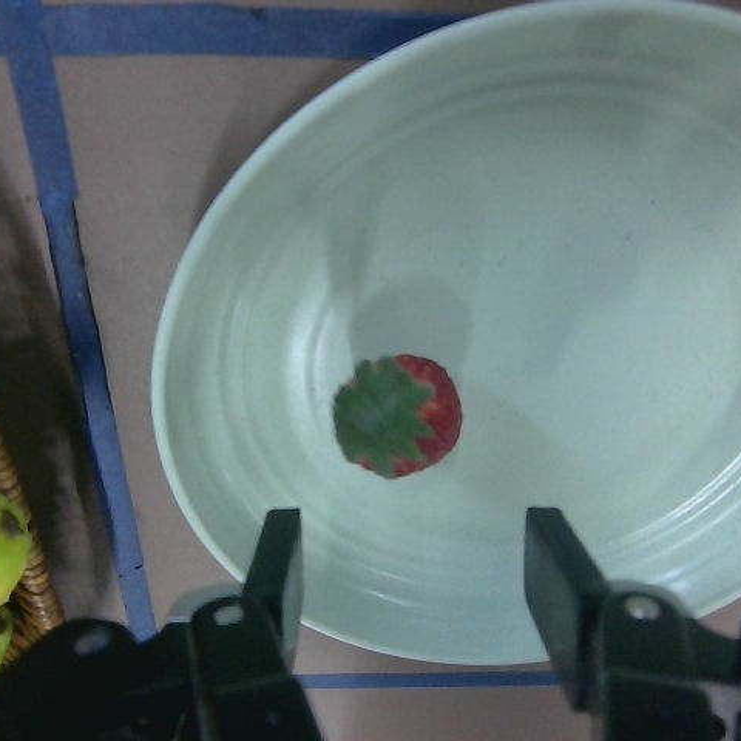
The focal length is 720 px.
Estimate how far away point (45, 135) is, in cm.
16.5
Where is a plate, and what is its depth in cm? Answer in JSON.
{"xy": [573, 201], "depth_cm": 17.0}
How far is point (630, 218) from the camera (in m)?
0.17
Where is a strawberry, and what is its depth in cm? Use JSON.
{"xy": [399, 409], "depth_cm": 19.3}
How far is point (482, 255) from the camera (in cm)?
17.7
